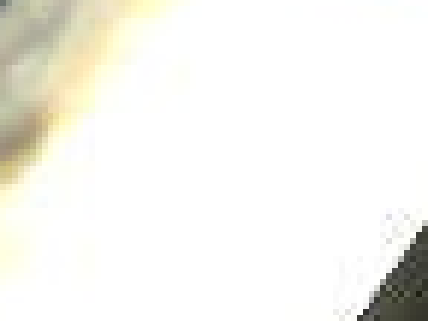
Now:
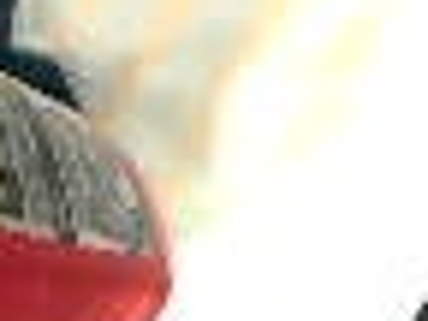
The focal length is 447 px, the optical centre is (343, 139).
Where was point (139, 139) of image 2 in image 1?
out of view
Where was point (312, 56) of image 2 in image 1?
out of view
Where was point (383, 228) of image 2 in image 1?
out of view
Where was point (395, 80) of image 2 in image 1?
out of view
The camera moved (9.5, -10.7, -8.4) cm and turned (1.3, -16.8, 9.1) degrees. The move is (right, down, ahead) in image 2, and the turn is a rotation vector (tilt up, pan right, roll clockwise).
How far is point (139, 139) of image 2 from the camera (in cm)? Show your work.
Match in image 1: out of view, so can't triangulate
Depth by eye ≈ 30.3 cm
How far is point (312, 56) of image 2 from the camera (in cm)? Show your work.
Match in image 1: out of view, so can't triangulate
Depth by eye ≈ 32.5 cm
